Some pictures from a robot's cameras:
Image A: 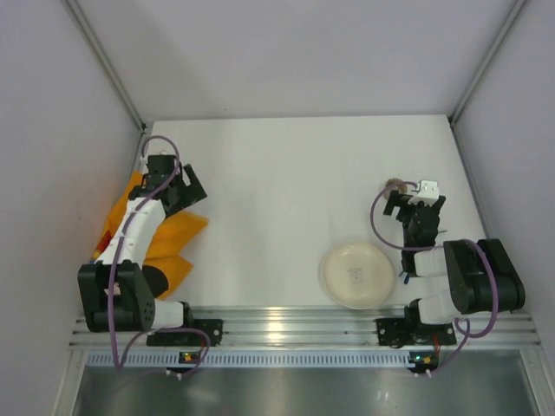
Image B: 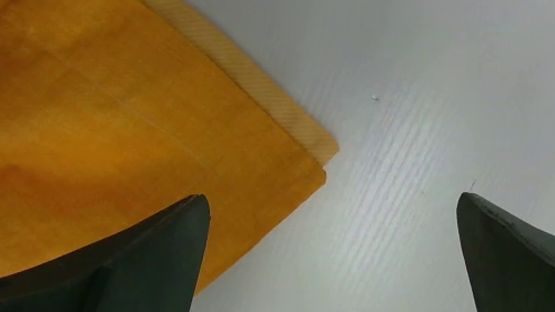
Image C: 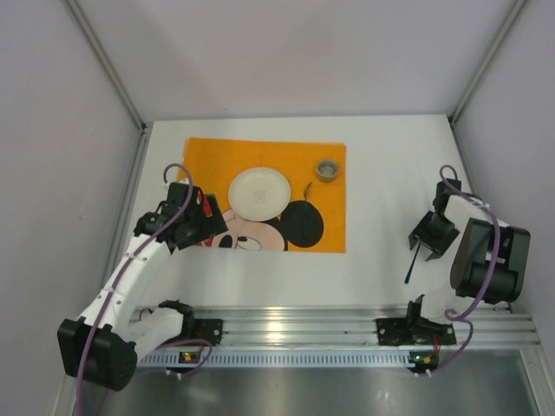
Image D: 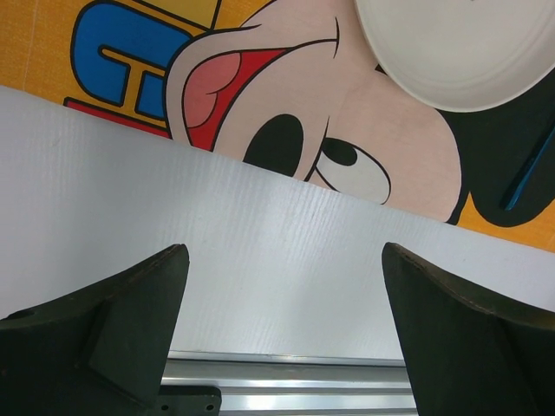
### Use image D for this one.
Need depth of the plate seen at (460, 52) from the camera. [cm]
About 25.4 centimeters.

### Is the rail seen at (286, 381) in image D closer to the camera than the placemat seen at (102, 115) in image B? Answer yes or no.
No.

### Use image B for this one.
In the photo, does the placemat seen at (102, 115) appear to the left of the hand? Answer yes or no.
Yes.

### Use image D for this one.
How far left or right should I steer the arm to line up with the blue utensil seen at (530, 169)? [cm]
Right 23.1 centimeters.

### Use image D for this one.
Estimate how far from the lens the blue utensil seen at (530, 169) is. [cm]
About 31.4 centimeters.

